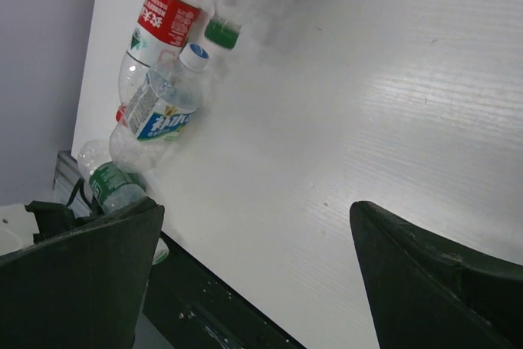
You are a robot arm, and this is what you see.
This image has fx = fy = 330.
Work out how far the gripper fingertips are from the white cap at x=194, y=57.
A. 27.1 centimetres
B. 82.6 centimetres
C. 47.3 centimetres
A.
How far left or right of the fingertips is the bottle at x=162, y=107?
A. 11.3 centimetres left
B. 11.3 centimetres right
A.
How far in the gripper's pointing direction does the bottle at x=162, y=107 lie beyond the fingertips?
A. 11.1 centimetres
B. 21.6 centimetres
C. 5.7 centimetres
B.
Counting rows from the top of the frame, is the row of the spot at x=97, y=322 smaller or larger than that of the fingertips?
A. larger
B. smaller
A.
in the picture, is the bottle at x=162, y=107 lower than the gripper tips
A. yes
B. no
B.
